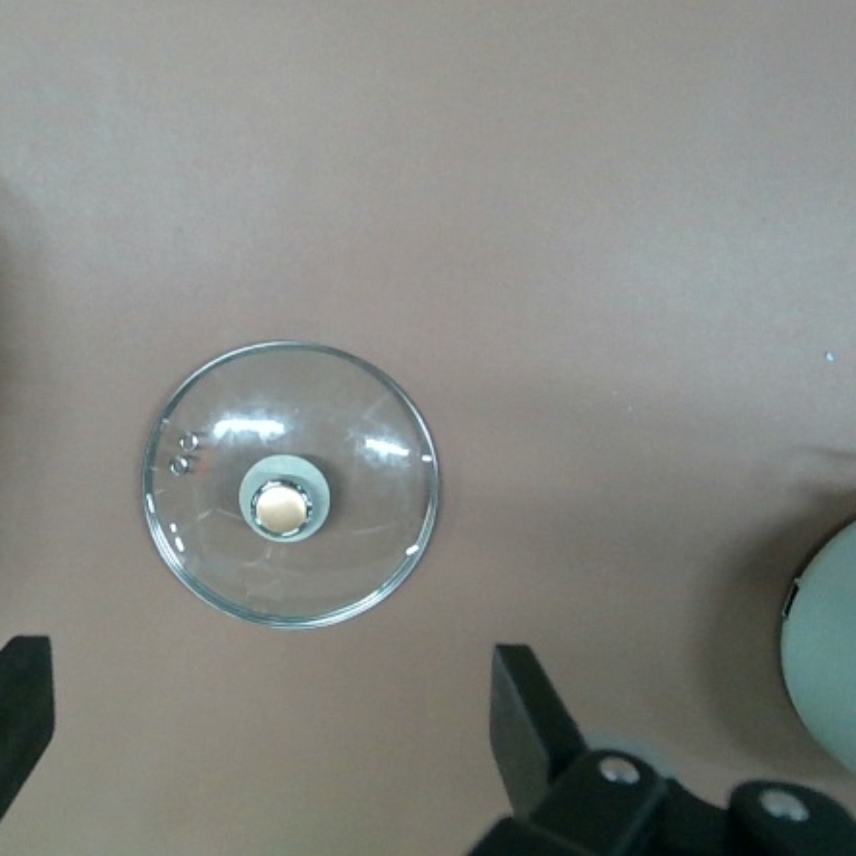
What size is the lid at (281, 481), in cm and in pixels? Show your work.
True size ≈ 24.4 cm
Edges: (147, 448), (435, 520)
Apparent size = √((435 - 147)² + (520 - 448)²) = 297 px
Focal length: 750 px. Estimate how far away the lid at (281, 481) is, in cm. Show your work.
Depth = focal length · true size / apparent size = 750 · 24.4 / 297 = 61.6 cm
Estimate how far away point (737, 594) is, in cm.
61.9
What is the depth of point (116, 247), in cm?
59.1
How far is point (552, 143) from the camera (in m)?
0.571
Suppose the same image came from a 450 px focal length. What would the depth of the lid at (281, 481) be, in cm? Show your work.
Depth = focal length · true size / apparent size = 450 · 24.4 / 297 = 37.0 cm
